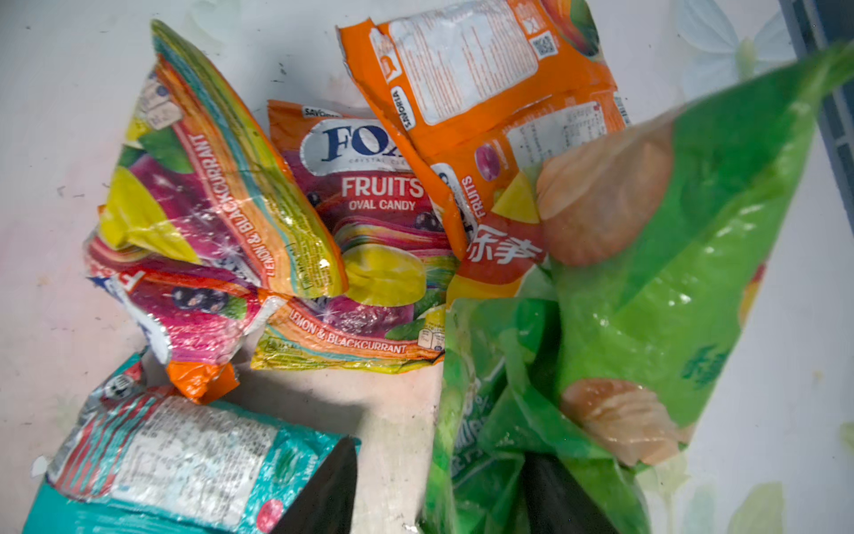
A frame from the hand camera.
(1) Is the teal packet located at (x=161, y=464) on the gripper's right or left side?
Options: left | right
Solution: left
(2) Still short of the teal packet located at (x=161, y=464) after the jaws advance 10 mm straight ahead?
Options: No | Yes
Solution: Yes
